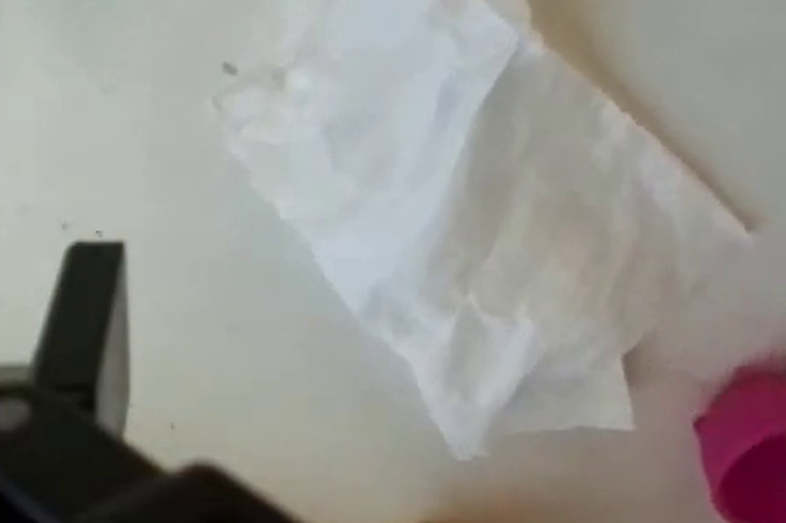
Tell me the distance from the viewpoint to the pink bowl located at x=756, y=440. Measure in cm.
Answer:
42.0
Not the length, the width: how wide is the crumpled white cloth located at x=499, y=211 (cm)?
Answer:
9.9
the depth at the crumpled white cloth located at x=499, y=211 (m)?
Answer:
0.368
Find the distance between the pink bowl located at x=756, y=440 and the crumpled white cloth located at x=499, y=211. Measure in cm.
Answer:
13.6
